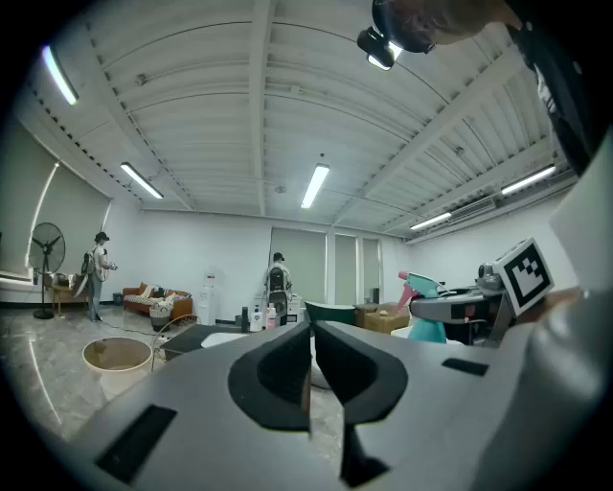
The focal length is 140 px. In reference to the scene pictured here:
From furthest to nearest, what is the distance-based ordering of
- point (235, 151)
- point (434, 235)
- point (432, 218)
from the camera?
point (434, 235) > point (432, 218) > point (235, 151)

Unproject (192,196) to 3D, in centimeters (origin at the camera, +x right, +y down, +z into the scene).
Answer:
(-274.7, -120.1, 282.6)

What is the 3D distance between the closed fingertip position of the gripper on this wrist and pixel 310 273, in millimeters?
3745

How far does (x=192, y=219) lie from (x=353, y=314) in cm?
466.6

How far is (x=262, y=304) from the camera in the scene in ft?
9.214

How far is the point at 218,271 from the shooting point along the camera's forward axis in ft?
10.202

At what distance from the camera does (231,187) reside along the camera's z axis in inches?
103.29

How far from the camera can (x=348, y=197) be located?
9.475 feet

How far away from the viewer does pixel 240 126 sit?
4.454 ft

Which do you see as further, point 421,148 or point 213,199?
point 213,199

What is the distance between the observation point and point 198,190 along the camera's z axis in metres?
2.618

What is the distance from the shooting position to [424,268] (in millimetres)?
4001

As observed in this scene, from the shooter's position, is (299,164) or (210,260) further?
(210,260)

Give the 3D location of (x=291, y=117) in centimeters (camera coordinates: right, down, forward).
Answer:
(-18.1, -145.1, 130.4)

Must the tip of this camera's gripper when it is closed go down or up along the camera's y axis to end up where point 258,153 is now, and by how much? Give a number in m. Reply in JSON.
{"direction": "up", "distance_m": 1.236}

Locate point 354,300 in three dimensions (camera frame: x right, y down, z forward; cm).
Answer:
(135.3, 156.6, 389.2)

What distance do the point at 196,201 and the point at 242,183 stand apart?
5.513ft

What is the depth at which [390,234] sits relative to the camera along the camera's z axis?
4.336 metres

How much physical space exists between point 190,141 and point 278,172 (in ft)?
4.722

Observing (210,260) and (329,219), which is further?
(329,219)

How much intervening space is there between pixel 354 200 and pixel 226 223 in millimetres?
3141

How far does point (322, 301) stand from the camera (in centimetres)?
369.9

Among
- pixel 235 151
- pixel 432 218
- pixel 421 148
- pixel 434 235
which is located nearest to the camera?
pixel 421 148

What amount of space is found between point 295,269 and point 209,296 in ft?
6.955

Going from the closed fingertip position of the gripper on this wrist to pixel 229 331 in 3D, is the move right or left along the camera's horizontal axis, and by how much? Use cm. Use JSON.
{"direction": "left", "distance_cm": 60.5}

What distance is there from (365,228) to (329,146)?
2.895 metres

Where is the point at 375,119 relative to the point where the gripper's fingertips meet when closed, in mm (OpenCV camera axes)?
(761, -1485, 1115)
